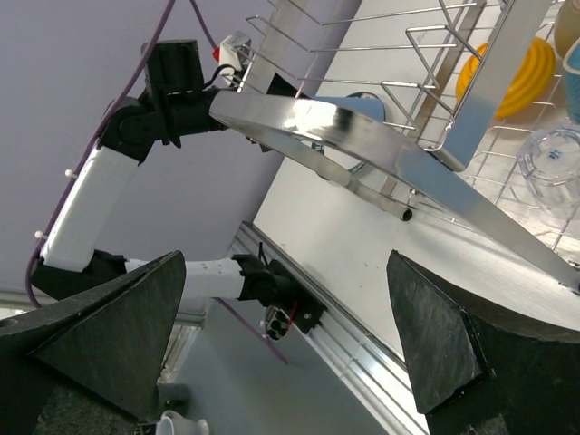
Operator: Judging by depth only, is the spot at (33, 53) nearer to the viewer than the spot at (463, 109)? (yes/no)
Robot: No.
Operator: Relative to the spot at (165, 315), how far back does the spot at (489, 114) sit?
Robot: Approximately 51mm.
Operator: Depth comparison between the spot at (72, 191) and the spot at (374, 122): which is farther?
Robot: The spot at (72, 191) lies farther out.
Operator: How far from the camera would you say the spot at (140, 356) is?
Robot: 108mm.
